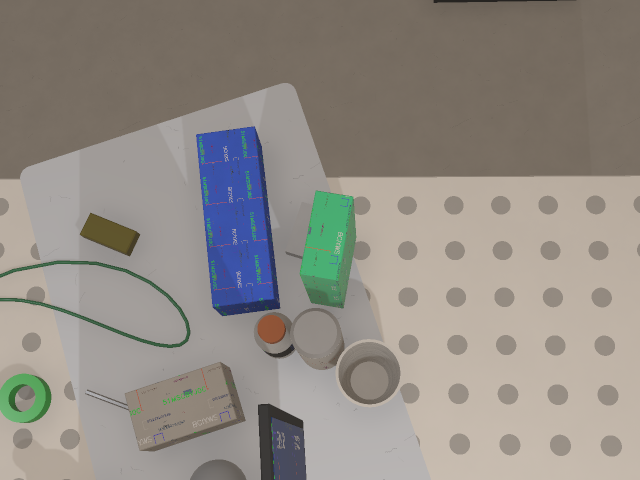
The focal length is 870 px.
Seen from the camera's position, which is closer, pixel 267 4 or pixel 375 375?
pixel 375 375

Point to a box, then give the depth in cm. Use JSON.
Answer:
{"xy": [237, 222], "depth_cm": 100.3}

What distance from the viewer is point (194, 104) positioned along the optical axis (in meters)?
2.10

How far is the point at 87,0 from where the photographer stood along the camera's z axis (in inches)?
85.77

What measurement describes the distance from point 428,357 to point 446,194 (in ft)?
0.66

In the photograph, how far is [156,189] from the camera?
3.579ft

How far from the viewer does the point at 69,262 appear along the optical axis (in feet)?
3.51

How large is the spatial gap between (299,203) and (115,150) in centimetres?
24.6

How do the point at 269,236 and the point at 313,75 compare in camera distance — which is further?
the point at 313,75

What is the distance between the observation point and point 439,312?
1.03 metres

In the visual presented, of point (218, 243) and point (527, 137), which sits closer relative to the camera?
point (218, 243)

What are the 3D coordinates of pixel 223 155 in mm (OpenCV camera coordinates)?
(-113, -99, 1023)

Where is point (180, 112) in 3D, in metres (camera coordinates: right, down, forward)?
(-0.335, -0.306, 2.092)

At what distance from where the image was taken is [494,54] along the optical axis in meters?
2.08

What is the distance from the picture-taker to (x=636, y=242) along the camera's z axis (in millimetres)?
1041

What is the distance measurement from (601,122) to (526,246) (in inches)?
43.16

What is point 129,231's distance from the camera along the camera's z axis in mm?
1059

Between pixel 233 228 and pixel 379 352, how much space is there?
0.22m
